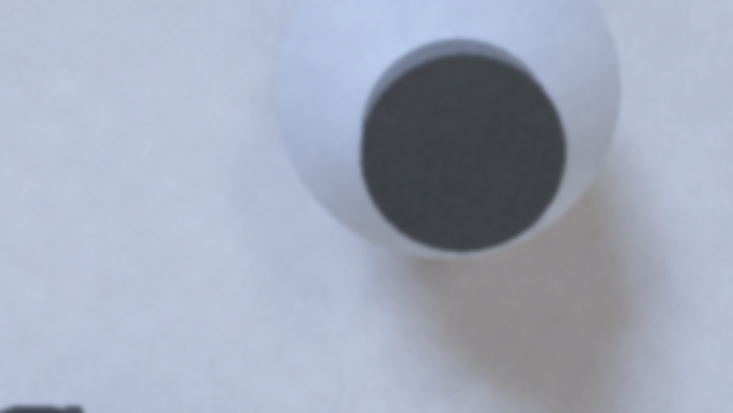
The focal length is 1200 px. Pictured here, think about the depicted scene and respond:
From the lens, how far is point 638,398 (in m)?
0.330

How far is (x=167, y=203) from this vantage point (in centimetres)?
31.5

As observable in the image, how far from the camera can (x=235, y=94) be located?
0.306 m

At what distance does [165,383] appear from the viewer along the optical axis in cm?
33.0

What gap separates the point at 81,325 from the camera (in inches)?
12.82

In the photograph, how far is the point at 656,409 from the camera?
1.086ft

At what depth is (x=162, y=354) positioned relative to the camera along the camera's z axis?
32.8 centimetres

